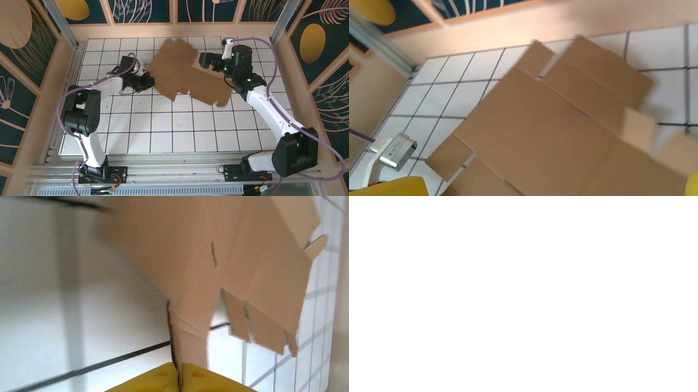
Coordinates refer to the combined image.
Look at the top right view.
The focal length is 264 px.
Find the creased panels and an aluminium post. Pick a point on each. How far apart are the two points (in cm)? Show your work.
Creased panels: pixel (555, 148), depth ≈ 37.1 cm
Aluminium post: pixel (368, 29), depth ≈ 72.5 cm
Offset across the image ≈ 57.1 cm
Depth offset = 72.5 − 37.1 = 35.4 cm
Straight-line distance = √(offset across the image² + depth offset²) = √(57.1² + 35.4²) = 67.2 cm
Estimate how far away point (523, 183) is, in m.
0.36
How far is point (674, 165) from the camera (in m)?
0.33
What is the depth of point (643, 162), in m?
0.35
